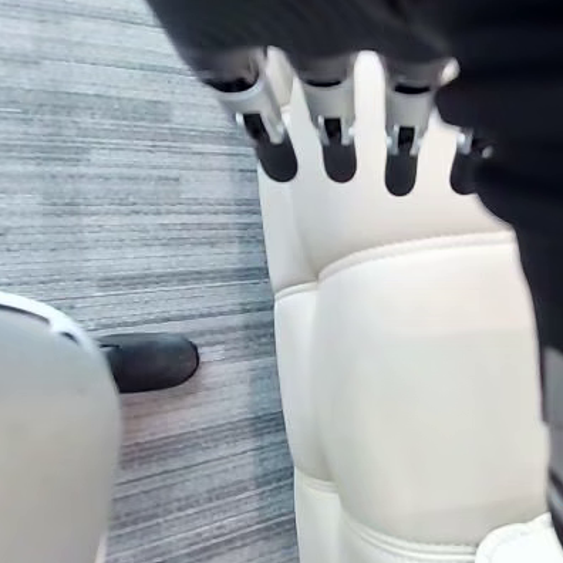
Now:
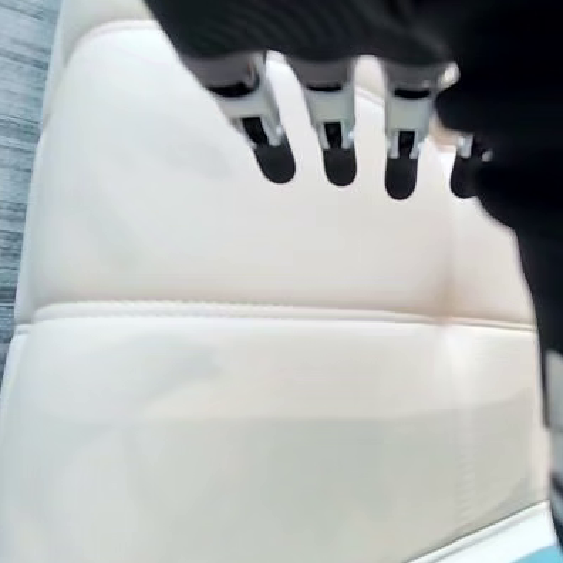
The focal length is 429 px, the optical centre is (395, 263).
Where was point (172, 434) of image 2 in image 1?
[487, 334]
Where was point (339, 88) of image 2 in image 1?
on the gripper
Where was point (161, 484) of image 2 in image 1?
[489, 373]
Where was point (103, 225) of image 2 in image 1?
hidden
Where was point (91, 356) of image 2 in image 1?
[412, 278]
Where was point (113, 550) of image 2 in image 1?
[468, 425]
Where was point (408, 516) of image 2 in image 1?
out of view
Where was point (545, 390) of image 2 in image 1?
on the gripper
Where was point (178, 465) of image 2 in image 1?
[497, 359]
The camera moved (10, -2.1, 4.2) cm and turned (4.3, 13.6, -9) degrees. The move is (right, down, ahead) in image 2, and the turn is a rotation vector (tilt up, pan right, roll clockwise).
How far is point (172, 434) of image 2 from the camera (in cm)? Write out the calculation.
Same point in image 1: (487, 334)
Lens distortion: small
Corrected for the turn = (487, 334) rotated by (-4.3, -13.6, 9) degrees = (370, 371)
Parallax in x = 370 - 172 = 198 px
Pixels from centre = 370 - 395 = -25 px
Depth = (focal length * move right - pixels from centre * move ahead) / parallax = (429 * 10 - (-25) * 4.2) / 198 = (4290 - (-105)) / 198 = 4395 / 198 = 22.2 cm
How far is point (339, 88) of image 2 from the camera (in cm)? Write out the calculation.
Same point in image 1: it moves with the camera, so can't triangulate
Estimated depth: about 11.8 cm
